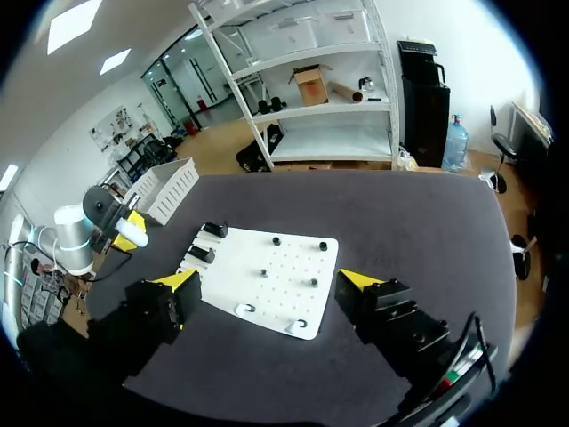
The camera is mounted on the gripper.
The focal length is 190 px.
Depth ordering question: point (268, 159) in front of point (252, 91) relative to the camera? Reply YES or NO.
YES
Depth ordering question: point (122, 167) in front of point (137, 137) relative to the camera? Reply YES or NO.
YES
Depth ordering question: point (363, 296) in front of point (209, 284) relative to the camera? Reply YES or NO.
YES
